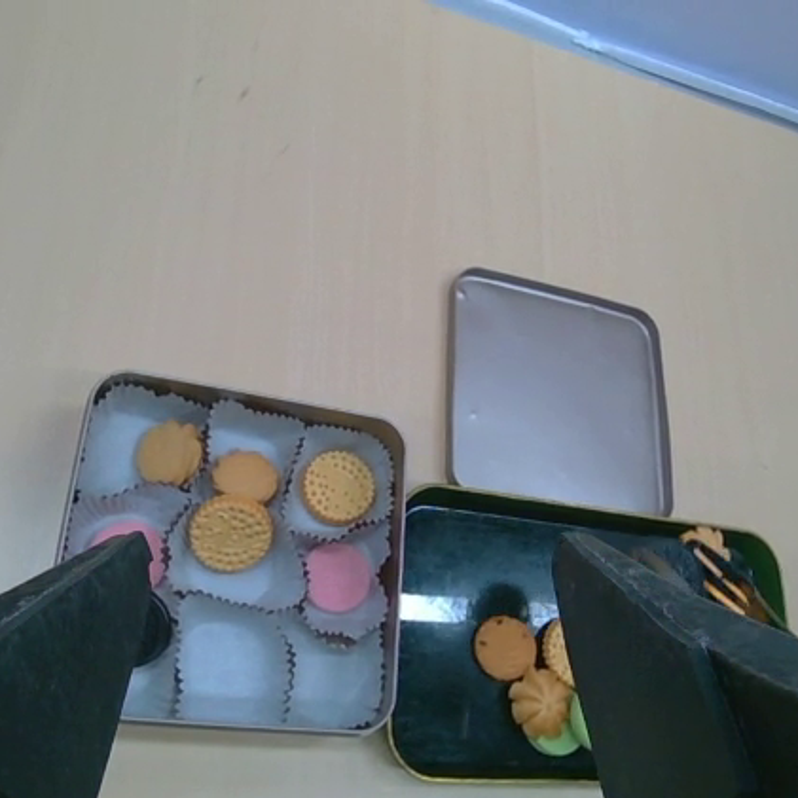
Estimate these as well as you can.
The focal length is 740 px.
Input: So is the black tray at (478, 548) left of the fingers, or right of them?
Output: In the photo, the black tray at (478, 548) is found to the right of the gripper.
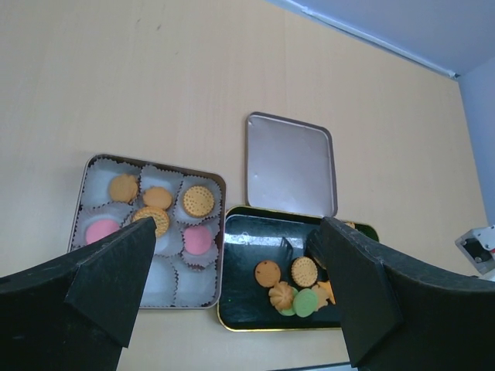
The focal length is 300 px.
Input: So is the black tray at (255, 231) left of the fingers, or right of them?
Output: In the photo, the black tray at (255, 231) is found to the right of the gripper.
